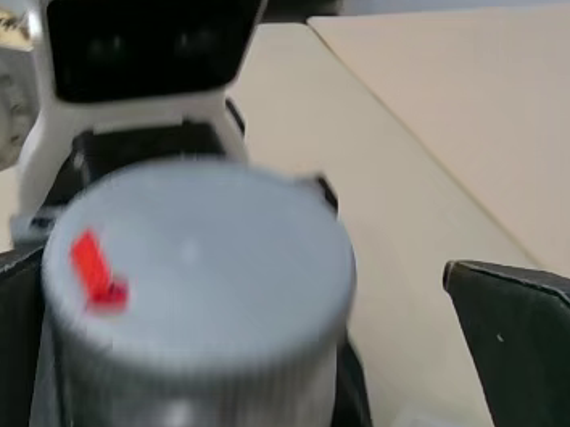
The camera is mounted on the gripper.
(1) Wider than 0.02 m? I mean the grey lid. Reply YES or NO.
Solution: YES
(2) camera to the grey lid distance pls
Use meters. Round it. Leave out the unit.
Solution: 0.09
